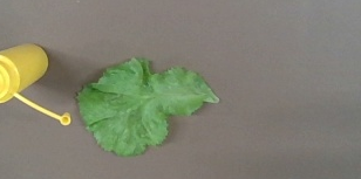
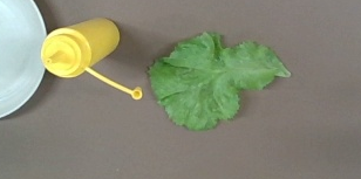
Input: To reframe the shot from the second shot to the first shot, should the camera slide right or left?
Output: right
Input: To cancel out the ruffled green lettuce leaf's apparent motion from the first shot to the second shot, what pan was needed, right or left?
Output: right
